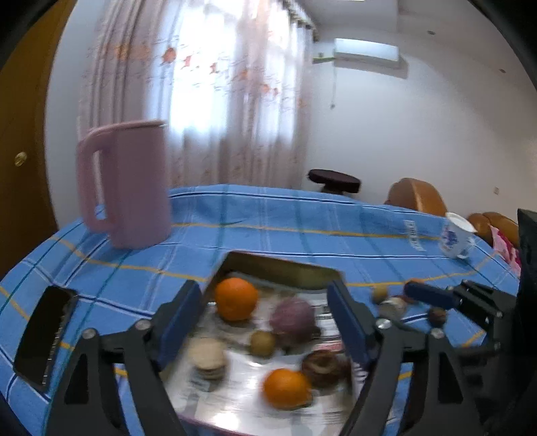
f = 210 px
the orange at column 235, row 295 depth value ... 19.1 centimetres
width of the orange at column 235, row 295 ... 4.4 centimetres
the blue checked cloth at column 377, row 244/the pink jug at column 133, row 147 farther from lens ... the blue checked cloth
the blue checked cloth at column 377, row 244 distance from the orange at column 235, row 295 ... 34.0 centimetres
